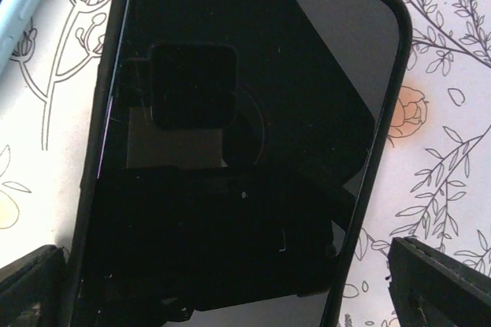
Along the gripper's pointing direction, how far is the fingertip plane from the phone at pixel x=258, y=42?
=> I'd say 25 millimeters.
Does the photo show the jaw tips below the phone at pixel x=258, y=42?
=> Yes.
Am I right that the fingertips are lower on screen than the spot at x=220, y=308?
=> No.
